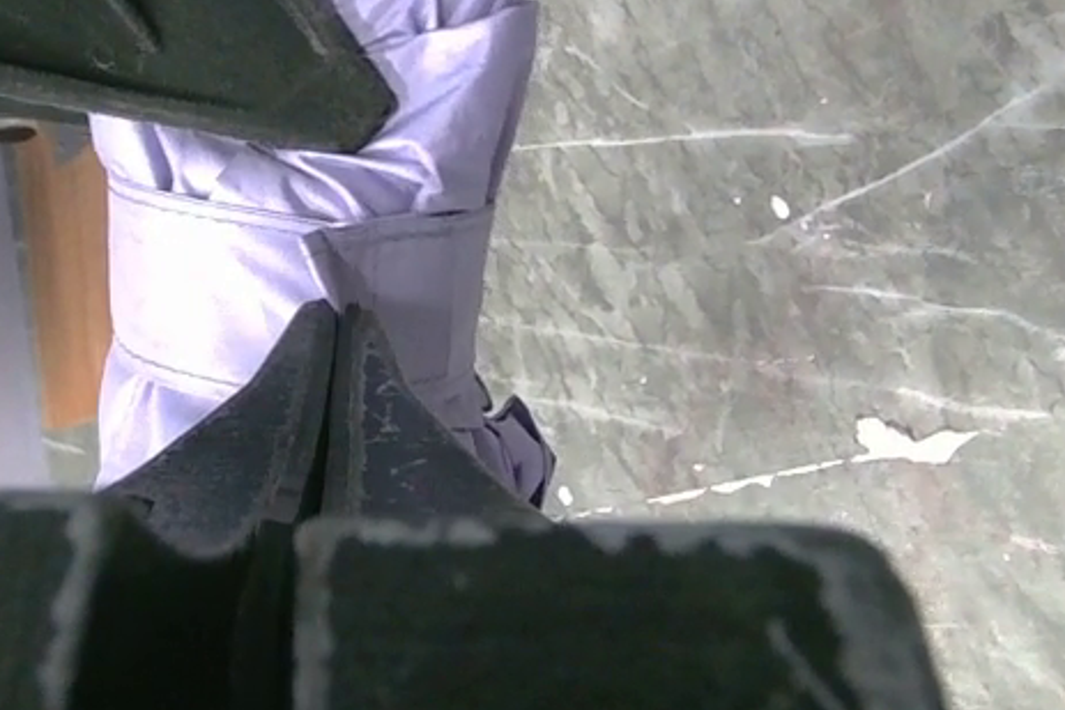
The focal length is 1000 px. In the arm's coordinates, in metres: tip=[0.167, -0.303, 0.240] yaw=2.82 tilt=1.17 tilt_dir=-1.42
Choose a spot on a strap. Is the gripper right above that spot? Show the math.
Strap: at (290, 230)
Where the gripper would land: (444, 326)
Gap right in the picture ~ -0.010 m
Gap up in the picture ~ 0.015 m
Picture right, in the arm's axes = (cos(yaw), sin(yaw)) = (cos(2.82), sin(2.82)) = (-0.949, 0.316)
Picture up, in the arm's axes = (-sin(yaw), cos(yaw)) = (-0.316, -0.949)
Move = gap right * picture right + gap up * picture up = -0.010 * (-0.949, 0.316) + 0.015 * (-0.316, -0.949) = (0.005, -0.017) m
New position = tip + move = (0.167, -0.303) + (0.005, -0.017) = (0.172, -0.320) m
Length of the move = sqrt(0.005**2 + (-0.017)**2) = 0.018 m
Lined up (within 0.02 m)? 0.018 < 0.02, so yes
